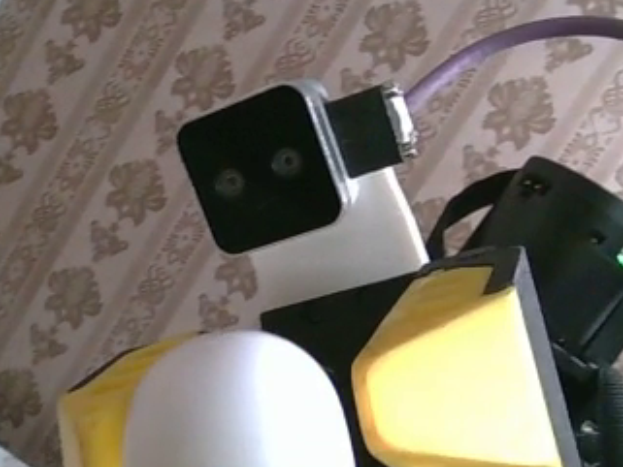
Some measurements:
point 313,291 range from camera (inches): 9
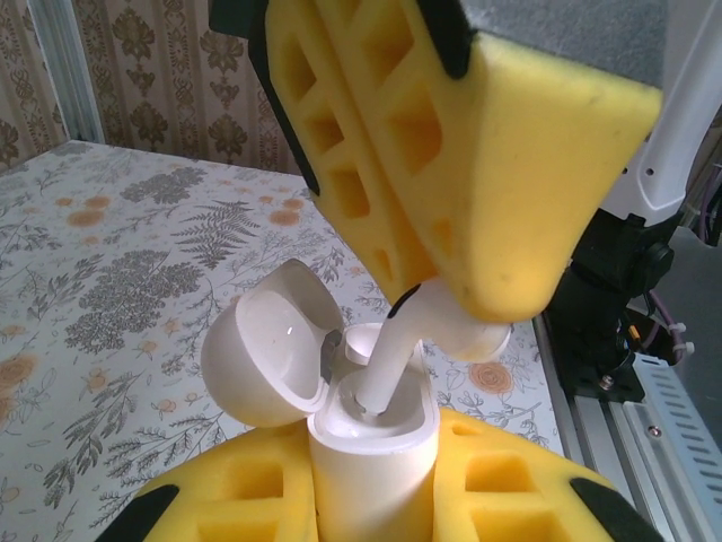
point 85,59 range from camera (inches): 28
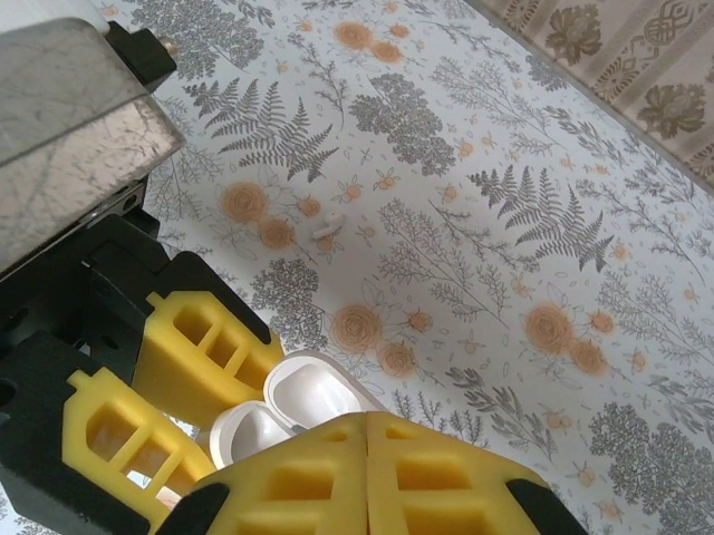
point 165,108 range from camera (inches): 16
